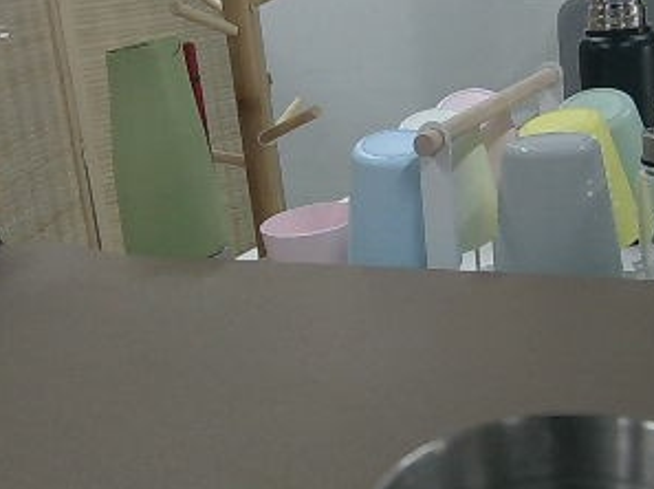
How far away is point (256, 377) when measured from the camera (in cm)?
45.6

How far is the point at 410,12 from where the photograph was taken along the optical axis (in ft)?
8.464

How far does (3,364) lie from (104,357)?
5.1 centimetres

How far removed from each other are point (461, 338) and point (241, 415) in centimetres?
10.9

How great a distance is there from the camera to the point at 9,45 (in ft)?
4.773

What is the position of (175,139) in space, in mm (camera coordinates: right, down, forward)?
(-101, -70, 691)

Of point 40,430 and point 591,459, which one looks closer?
point 591,459

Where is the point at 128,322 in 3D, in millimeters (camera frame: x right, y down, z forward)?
(-103, 40, 548)

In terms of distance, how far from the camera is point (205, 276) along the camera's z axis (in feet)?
1.983

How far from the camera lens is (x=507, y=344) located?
0.452 metres

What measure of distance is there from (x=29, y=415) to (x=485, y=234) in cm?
35.5

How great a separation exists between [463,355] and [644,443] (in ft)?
1.039

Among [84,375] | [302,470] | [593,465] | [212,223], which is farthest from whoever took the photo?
[212,223]

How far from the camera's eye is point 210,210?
0.716 m

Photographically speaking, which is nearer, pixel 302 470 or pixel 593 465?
pixel 593 465

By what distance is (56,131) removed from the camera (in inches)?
62.67

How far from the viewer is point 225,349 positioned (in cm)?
49.5

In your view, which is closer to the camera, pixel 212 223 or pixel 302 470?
pixel 302 470

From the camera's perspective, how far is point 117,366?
1.616 ft

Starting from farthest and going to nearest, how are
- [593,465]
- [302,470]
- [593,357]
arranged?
[593,357] > [302,470] > [593,465]

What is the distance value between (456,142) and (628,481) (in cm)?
50.4

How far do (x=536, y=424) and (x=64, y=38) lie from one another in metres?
1.579

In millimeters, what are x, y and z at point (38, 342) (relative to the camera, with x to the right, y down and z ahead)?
(-146, 49, 537)
